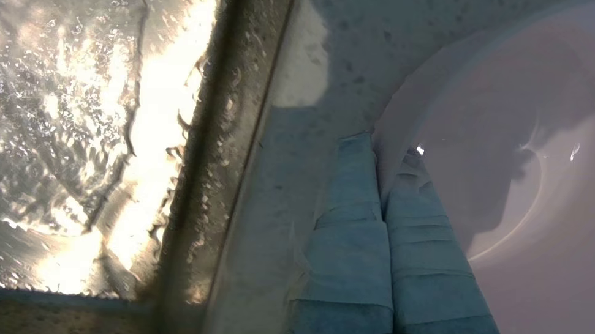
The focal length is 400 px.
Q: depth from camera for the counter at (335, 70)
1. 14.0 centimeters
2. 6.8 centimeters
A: 1
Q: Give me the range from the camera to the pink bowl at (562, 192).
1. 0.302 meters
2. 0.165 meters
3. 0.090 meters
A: 2
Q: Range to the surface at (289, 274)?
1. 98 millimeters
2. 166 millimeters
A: 2
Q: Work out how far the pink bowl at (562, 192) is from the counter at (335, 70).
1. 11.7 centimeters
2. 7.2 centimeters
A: 1
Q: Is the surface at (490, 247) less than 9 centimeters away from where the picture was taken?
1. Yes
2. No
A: 2
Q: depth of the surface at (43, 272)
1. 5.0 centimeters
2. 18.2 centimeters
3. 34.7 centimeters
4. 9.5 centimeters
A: 3
